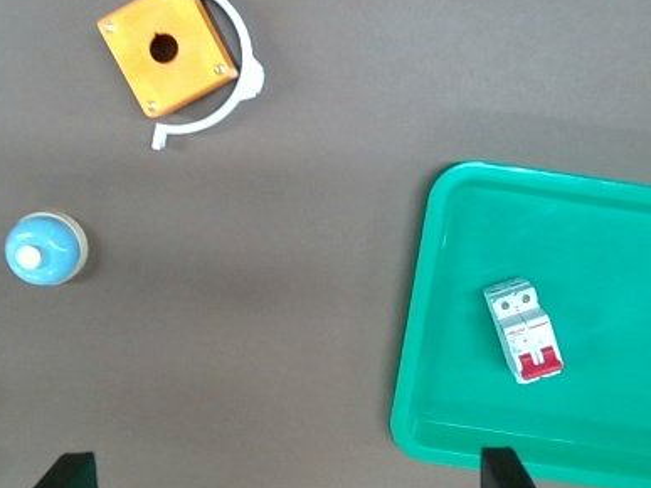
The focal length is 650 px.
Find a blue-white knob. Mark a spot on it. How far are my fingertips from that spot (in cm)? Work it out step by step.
Where the fingertips would meet: pixel (289, 461), depth ≈ 16.4 cm
Blue-white knob: pixel (46, 243), depth ≈ 52.6 cm
Forward = object depth − fingertip depth = 52.6 − 16.4 = 36.2 cm
Right of the fingertips ≈ -22.1 cm
Down from the fingertips ≈ -4.5 cm
Distance = √(forward² + right² + down²) = √(36.2² + (-22.1)² + (-4.5)²) = 42.7 cm
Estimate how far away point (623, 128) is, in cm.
52.7
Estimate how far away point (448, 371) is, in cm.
57.1
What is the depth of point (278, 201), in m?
0.549
